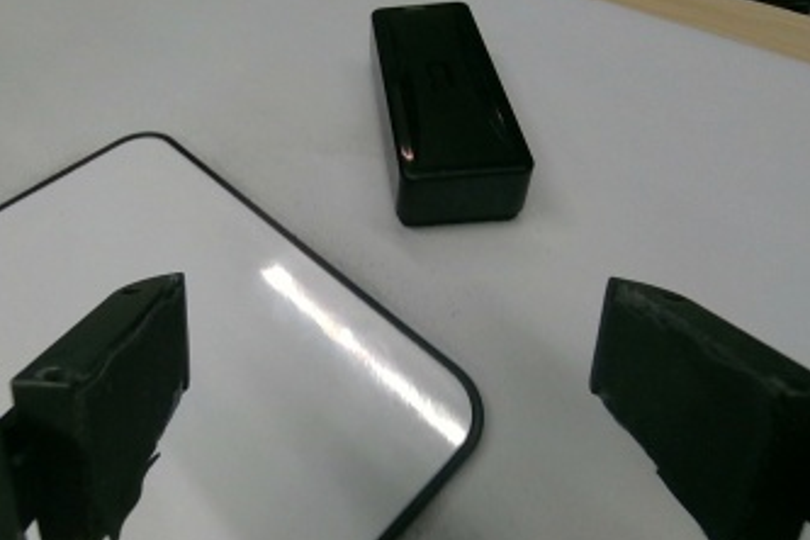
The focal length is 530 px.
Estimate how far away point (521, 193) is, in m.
0.20
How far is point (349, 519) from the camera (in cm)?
14.3
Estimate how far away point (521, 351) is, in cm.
17.5
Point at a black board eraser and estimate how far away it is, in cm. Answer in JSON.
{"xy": [460, 161], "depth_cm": 19.5}
